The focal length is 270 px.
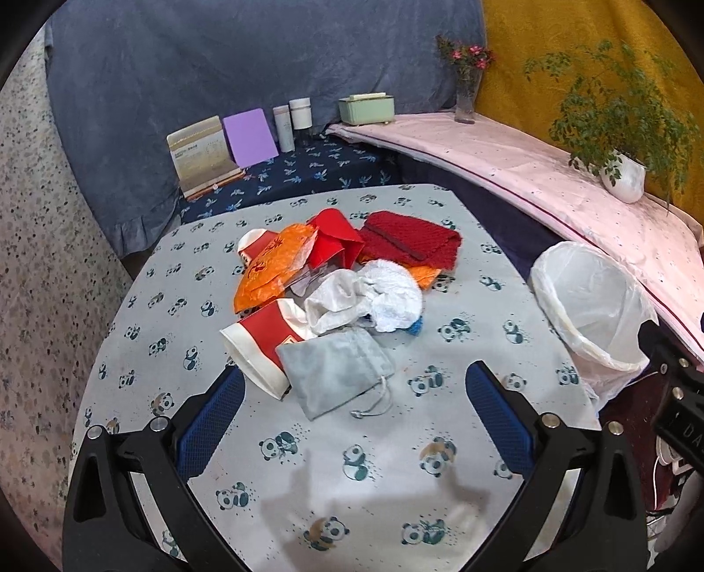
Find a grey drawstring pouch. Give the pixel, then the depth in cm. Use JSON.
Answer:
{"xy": [337, 374], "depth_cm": 24.6}

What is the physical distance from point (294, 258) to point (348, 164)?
0.586 meters

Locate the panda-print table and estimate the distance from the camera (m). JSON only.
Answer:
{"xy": [308, 462], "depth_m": 0.198}

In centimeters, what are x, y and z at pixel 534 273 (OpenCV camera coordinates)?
(24.8, -1.7, 31.2)

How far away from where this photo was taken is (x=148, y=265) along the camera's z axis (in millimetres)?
455

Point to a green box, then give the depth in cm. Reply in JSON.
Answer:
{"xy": [368, 108], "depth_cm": 84.3}

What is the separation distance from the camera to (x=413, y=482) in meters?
0.178

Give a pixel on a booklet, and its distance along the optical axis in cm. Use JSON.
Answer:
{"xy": [200, 154], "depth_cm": 77.1}

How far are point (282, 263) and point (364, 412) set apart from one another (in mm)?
180

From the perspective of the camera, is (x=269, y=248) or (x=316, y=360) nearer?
(x=316, y=360)

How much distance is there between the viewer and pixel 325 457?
0.202 metres

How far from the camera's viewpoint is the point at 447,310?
0.306m

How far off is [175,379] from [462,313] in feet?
1.164

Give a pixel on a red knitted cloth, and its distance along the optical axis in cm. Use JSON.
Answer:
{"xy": [412, 240], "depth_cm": 34.7}

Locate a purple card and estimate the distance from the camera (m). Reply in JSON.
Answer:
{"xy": [249, 137], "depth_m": 0.845}

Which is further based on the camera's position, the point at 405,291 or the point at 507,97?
the point at 507,97

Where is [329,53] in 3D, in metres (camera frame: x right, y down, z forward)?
(-0.091, -0.897, 0.761)

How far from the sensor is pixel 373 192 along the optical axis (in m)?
0.537

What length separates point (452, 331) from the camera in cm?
28.5

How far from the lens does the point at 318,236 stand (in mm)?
348

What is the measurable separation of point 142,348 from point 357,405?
31.5 centimetres

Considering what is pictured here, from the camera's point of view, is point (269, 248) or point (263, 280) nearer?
point (263, 280)

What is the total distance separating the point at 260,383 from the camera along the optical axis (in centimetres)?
25.6
